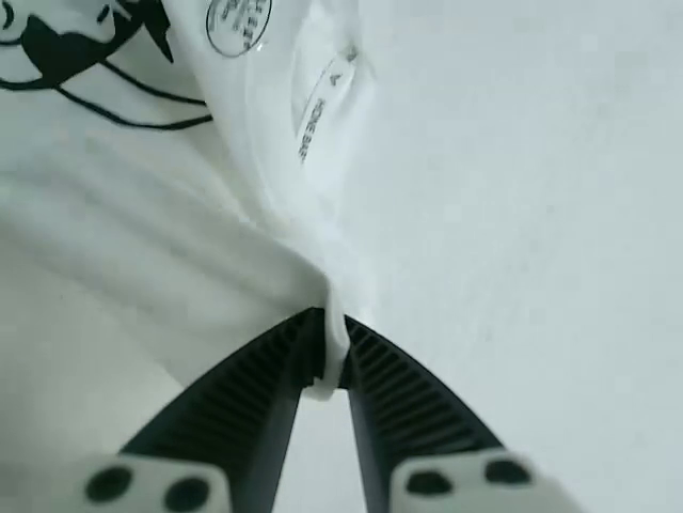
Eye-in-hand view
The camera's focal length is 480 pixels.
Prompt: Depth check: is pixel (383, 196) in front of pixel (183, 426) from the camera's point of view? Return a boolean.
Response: False

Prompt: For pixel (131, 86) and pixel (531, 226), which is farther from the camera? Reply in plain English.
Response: Probably pixel (531, 226).

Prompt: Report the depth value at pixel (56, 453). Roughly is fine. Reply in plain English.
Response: Depth: 22 centimetres.

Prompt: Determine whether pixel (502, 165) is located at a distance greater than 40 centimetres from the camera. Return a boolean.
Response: False

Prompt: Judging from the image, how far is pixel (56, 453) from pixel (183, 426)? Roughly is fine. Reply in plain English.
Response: Roughly 18 centimetres.

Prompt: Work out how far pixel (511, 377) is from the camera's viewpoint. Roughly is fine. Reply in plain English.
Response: Roughly 25 centimetres.

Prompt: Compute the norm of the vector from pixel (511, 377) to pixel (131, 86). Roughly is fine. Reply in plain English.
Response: approx 22 centimetres

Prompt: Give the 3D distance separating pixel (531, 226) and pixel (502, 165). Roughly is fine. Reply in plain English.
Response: About 3 centimetres apart.

